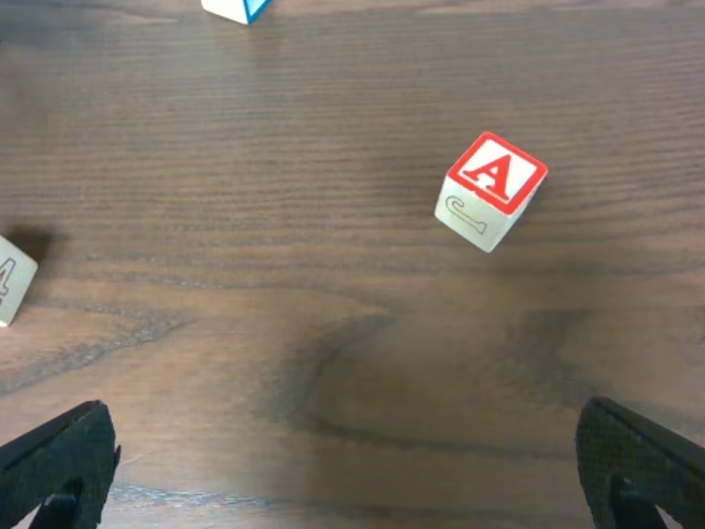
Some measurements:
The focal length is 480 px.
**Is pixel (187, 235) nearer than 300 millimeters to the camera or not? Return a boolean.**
true

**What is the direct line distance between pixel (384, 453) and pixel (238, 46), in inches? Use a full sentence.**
As the crow flies, pixel (384, 453) to pixel (238, 46) is 8.6 inches.

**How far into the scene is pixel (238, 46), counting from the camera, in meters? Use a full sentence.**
From where the picture was taken, pixel (238, 46) is about 0.256 meters away.

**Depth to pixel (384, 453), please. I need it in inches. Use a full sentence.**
The z-distance from the camera to pixel (384, 453) is 6.6 inches.

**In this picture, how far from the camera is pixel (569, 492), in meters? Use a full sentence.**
Pixel (569, 492) appears at a camera distance of 0.164 meters.

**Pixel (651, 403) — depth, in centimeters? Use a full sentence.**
The range from the camera to pixel (651, 403) is 17.7 centimeters.

